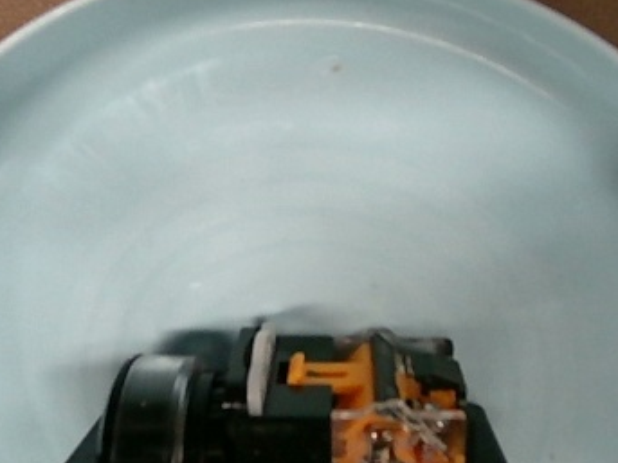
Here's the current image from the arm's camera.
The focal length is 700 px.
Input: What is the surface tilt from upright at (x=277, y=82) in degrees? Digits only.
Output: 86
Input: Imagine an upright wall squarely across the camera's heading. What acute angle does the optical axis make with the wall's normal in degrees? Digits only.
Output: 70
